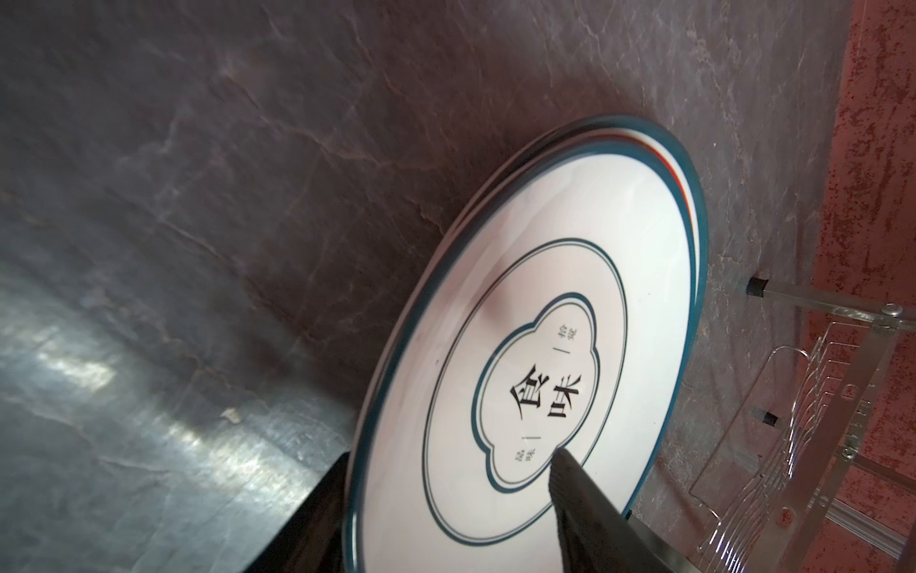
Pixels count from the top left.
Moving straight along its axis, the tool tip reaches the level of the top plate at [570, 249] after 5.7 cm.
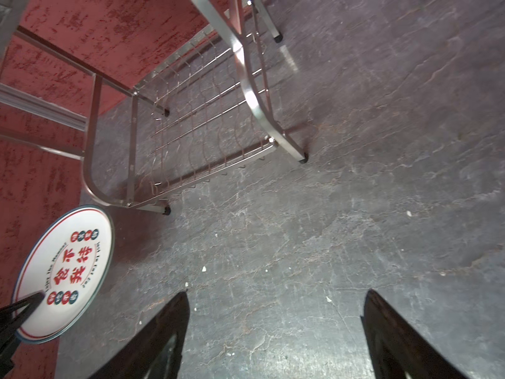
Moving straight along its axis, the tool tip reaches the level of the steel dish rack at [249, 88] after 16.7 cm.
